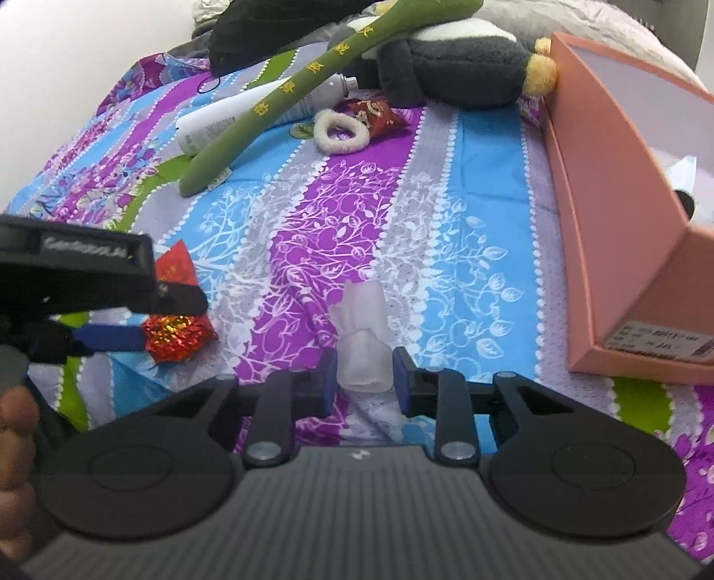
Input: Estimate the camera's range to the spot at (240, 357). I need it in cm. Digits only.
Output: 19.6
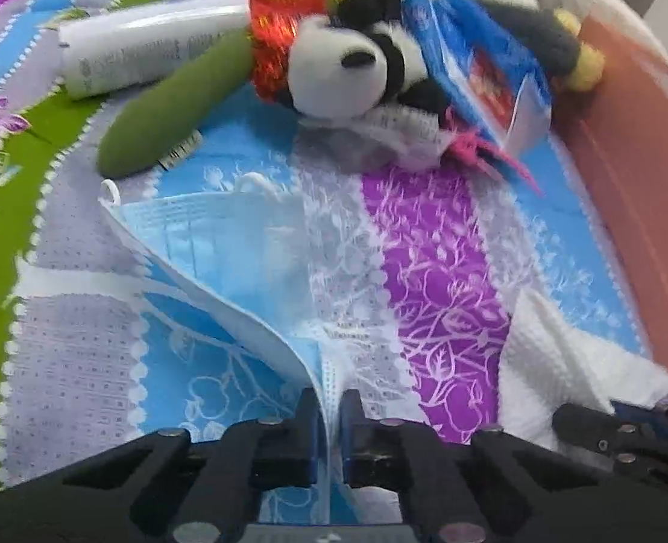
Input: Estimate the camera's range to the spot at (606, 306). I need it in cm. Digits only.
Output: 26.6
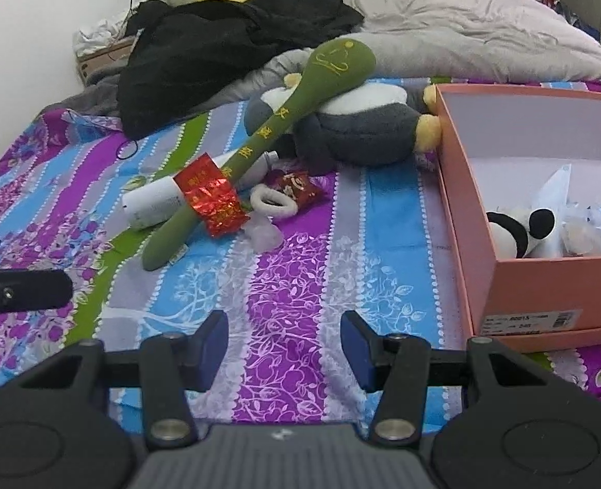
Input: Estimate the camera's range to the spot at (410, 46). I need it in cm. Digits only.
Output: 68.0
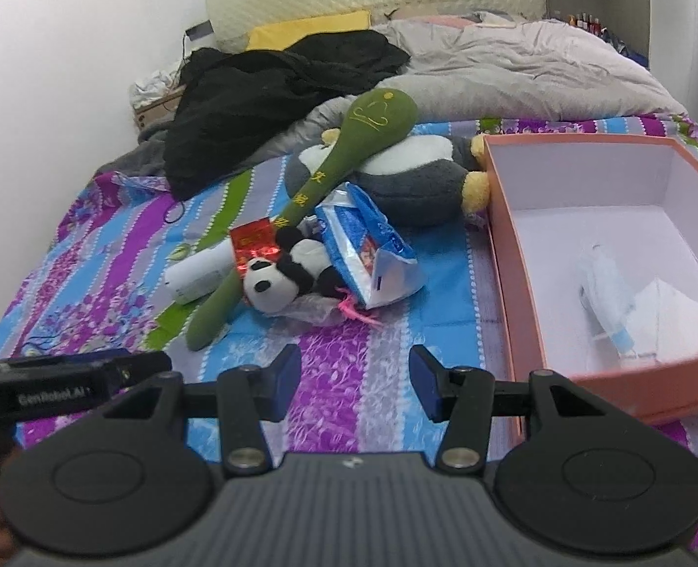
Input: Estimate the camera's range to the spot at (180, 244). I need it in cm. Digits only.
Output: 58.4
